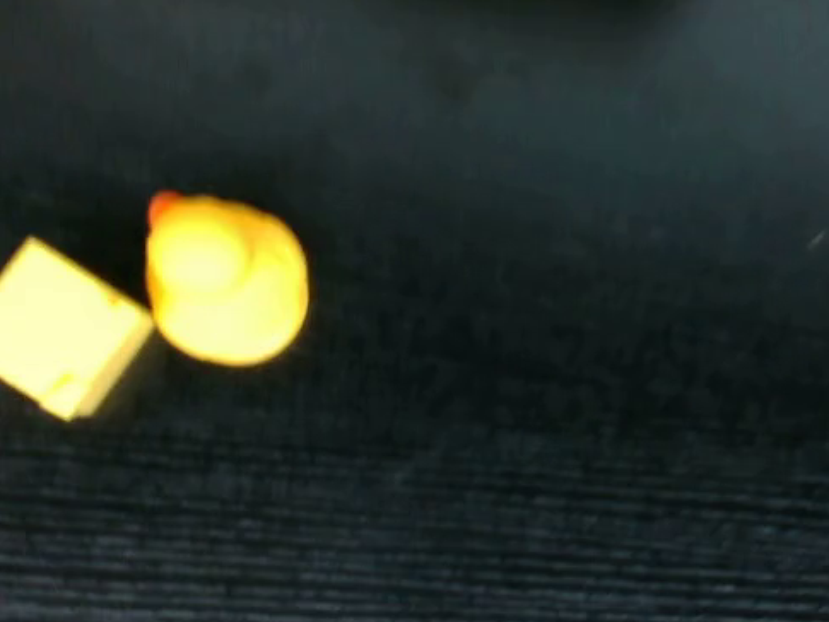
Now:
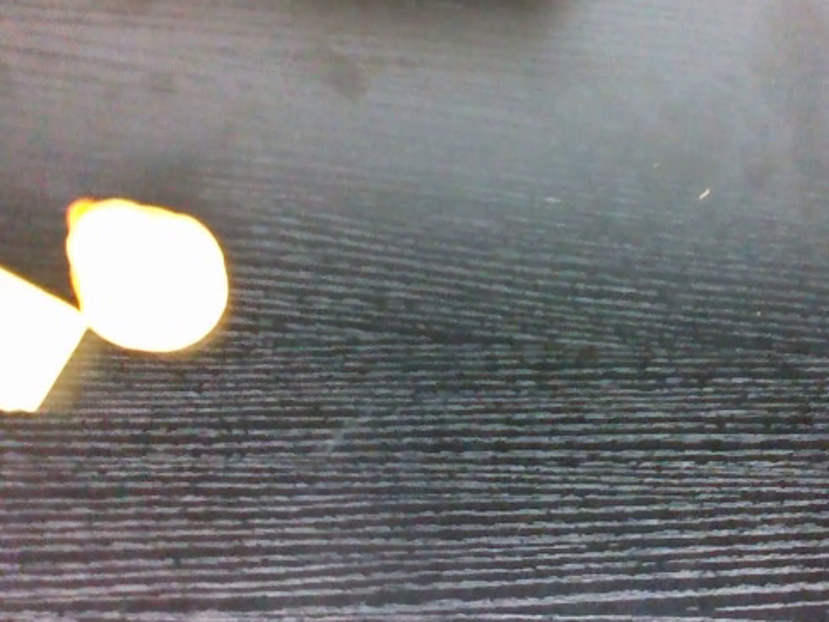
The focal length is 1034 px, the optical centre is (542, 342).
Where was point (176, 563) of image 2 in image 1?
[227, 591]
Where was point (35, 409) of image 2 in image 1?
[92, 414]
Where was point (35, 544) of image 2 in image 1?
[82, 559]
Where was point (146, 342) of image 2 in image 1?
[214, 351]
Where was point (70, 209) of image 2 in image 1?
[152, 202]
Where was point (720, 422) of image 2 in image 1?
[807, 489]
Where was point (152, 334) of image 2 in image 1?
[226, 350]
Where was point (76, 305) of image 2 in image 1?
[146, 305]
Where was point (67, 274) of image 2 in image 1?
[142, 271]
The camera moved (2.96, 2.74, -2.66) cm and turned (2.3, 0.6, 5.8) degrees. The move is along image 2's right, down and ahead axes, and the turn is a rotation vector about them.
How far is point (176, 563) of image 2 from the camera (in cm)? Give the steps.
Match in image 1: (227, 591)
Lens distortion: small
Without the rotation = (227, 591) rotated by (-2.3, -0.6, -5.8) degrees = (241, 668)
Parallax in y = 668 - 563 = 105 px
Pixels from centre = 668 - 342 = 326 px
Depth = (focal length × move down - pixels from centre × move ahead) / parallax = (1034 × 2.74 - 326 × (-2.66)) / 105 = (2833.16 - (-867.16)) / 105 = 3700.32 / 105 = 35.2 cm
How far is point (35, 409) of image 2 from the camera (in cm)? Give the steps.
Match in image 1: (92, 414)
Lens distortion: small
Without the rotation = (92, 414) rotated by (-2.3, -0.6, -5.8) degrees = (89, 502)
Parallax in y = 502 - 409 = 93 px
Pixels from centre = 502 - 342 = 160 px
Depth = (focal length × move down - pixels from centre × move ahead) / parallax = (1034 × 2.74 - 160 × (-2.66)) / 93 = (2833.16 - (-425.6)) / 93 = 3258.76 / 93 = 35.0 cm
